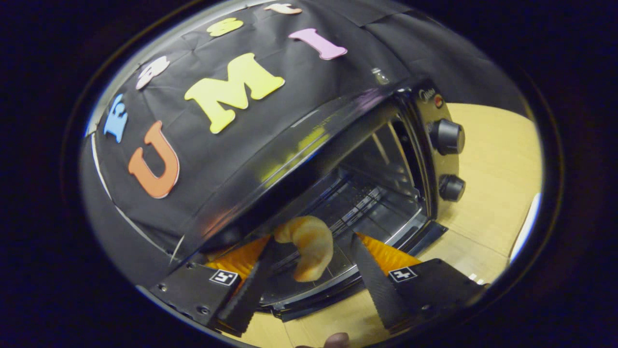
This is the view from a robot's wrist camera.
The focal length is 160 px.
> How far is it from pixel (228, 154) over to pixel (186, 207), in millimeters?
303 mm
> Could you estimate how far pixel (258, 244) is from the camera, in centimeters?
12.3 cm
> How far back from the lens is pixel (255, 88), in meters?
0.476 m
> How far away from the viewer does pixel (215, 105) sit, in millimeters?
447 mm
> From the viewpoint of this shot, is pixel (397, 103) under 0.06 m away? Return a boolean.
false
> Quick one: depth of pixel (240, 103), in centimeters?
47.4 cm
